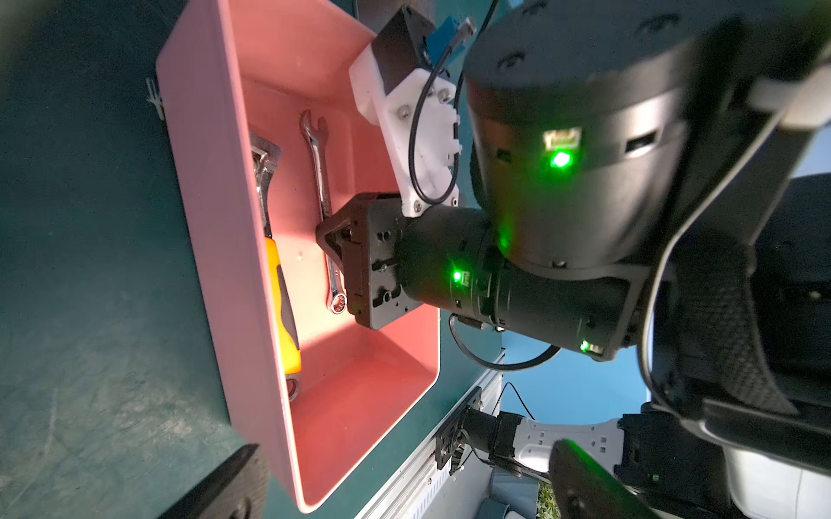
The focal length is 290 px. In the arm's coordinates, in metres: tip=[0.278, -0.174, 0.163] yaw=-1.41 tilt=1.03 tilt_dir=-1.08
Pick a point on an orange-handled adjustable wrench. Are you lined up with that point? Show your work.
Orange-handled adjustable wrench: pixel (281, 278)
Where the gripper would land if lowered vertically: (264, 362)
Gap right in the image ≈ 0.044 m
Gap up in the image ≈ 0.024 m
Image right, in the arm's axes = (cos(yaw), sin(yaw)) = (cos(-1.41), sin(-1.41)) = (0.160, -0.987)
Image up, in the arm's axes = (-sin(yaw), cos(yaw)) = (0.987, 0.160)
Move = gap right × image right + gap up × image up = 0.044 × (0.160, -0.987) + 0.024 × (0.987, 0.160) = (0.031, -0.040) m
Target = tip + move = (0.278, -0.174) + (0.031, -0.040) = (0.309, -0.214) m
Distance to move = √(0.031² + (-0.040)²) = 0.051 m
Lined up (within 0.02 m)? 0.051 ≥ 0.02, so no
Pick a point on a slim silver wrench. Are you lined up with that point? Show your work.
Slim silver wrench: pixel (320, 179)
Where the gripper would land if lowered vertically: (264, 362)
Gap right in the image ≈ 0.088 m
Gap up in the image ≈ 0.089 m
Image right, in the arm's axes = (cos(yaw), sin(yaw)) = (cos(-1.41), sin(-1.41)) = (0.160, -0.987)
Image up, in the arm's axes = (-sin(yaw), cos(yaw)) = (0.987, 0.160)
Move = gap right × image right + gap up × image up = 0.088 × (0.160, -0.987) + 0.089 × (0.987, 0.160) = (0.102, -0.073) m
Target = tip + move = (0.278, -0.174) + (0.102, -0.073) = (0.380, -0.247) m
Distance to move = √(0.102² + (-0.073)²) = 0.125 m
Lined up (within 0.02 m)? 0.125 ≥ 0.02, so no
